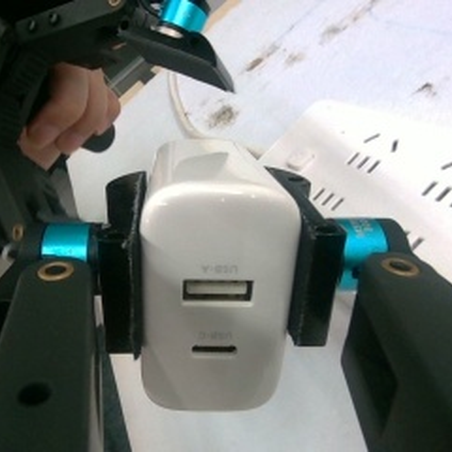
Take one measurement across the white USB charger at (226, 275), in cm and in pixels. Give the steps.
True span ≈ 3.2 cm
Edge pixels: (144, 273), (293, 277)
Span in pixels = √((293 − 144)² + (277 − 273)²) = 149 px
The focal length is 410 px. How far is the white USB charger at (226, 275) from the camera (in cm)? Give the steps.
Depth = focal length × true span / span in pixels = 410 × 3.2 / 149 = 8.8 cm
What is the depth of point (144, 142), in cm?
41.7
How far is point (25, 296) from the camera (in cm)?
6.9
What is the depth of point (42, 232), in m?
0.092
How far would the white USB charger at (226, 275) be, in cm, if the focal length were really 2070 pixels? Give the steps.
Depth = focal length × true span / span in pixels = 2070 × 3.2 / 149 = 44.5 cm
